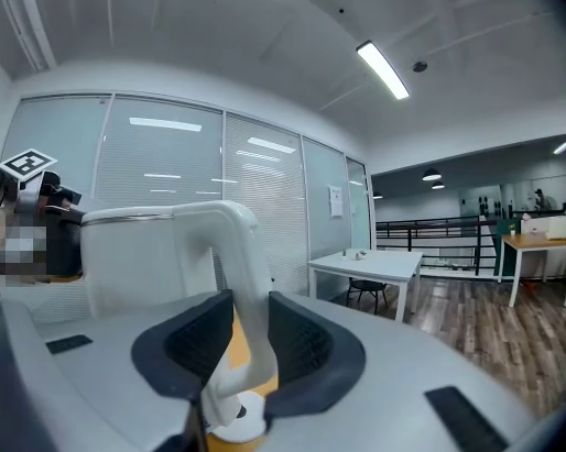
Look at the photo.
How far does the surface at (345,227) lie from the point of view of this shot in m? 2.62
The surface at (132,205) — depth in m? 0.93
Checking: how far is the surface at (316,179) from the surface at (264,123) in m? 1.00
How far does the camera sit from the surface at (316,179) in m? 2.21
